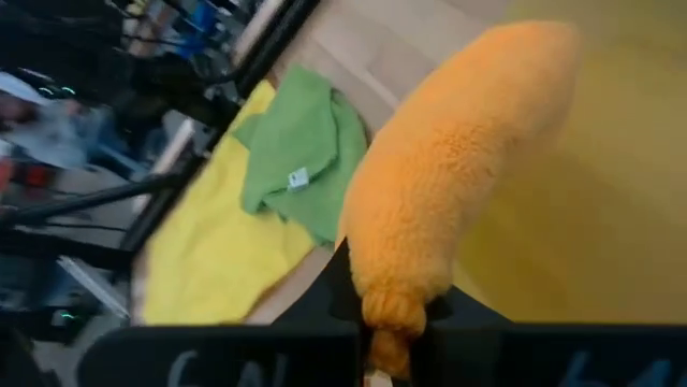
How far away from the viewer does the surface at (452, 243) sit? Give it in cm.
7.7 cm
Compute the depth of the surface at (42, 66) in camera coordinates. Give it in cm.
42.0 cm
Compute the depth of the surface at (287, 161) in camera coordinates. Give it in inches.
14.0 in
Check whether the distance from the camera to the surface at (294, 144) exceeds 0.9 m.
no
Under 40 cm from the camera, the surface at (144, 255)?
no
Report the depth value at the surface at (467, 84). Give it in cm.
9.4 cm
